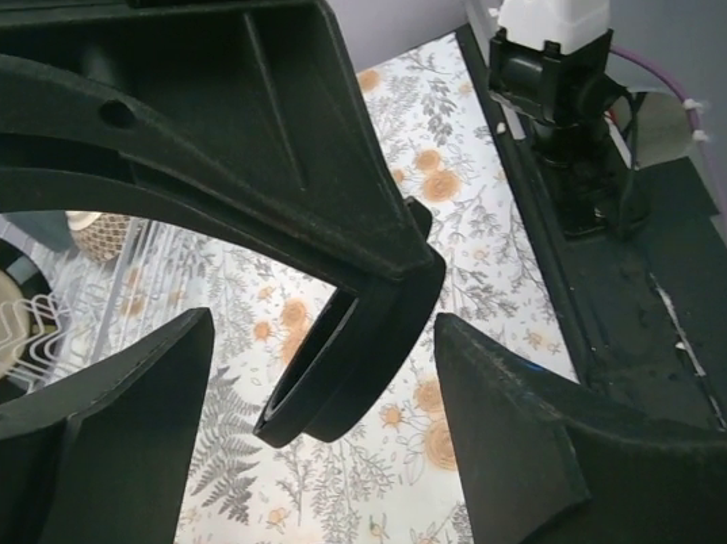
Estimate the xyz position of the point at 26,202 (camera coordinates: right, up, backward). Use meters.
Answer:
(-0.096, 0.020, -0.144)

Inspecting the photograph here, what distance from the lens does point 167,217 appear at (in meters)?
0.148

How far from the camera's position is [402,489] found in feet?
1.414

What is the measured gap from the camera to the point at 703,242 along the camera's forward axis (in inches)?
17.17

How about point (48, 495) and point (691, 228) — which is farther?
point (691, 228)

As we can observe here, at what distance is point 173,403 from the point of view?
0.111m

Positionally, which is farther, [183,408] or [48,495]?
[183,408]

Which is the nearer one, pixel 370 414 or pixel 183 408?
pixel 183 408

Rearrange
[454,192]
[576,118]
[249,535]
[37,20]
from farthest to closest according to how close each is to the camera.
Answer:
[454,192]
[249,535]
[576,118]
[37,20]

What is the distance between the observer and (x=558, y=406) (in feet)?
0.272

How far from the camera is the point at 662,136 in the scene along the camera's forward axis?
1.612ft

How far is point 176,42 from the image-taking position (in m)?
0.129

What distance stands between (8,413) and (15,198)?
3.65 inches

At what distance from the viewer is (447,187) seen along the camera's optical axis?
1.827 ft

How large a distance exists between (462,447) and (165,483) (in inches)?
2.52

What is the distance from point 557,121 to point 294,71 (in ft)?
1.101

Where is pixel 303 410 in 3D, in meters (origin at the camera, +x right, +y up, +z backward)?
(-0.016, -0.038, -0.144)

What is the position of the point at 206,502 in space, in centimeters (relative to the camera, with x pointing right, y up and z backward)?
(-14.6, -21.5, -48.8)

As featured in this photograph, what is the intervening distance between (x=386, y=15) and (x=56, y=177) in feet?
2.117

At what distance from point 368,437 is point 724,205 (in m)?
0.348

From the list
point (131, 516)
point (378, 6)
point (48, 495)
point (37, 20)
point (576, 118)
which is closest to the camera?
point (48, 495)

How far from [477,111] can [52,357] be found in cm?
60.3

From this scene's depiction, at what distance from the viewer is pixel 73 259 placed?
75.0 cm
